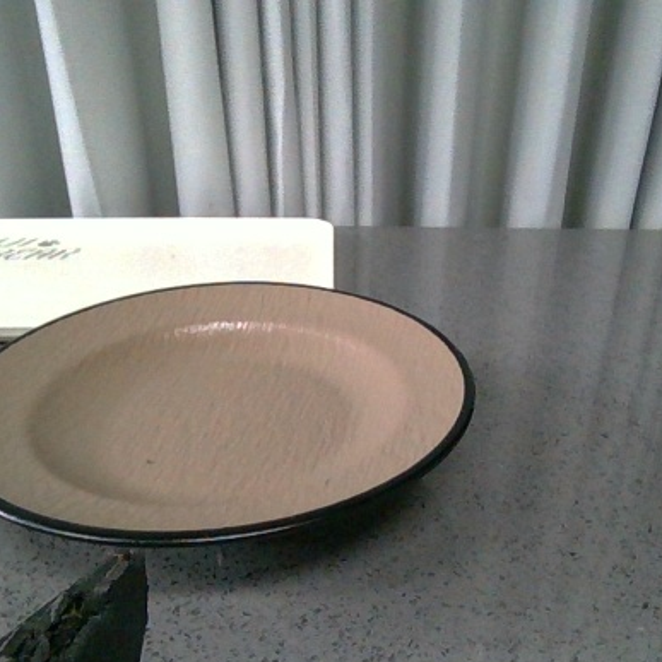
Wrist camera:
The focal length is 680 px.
If the gripper were to line up with the plate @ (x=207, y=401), would it shift left or right?
To grasp the plate, the jaws have to slide left.
Forward distance along the gripper's pointing direction, fingertips to the plate?
Looking down the gripper's axis, the fingertips are behind the plate by 0.223 meters.
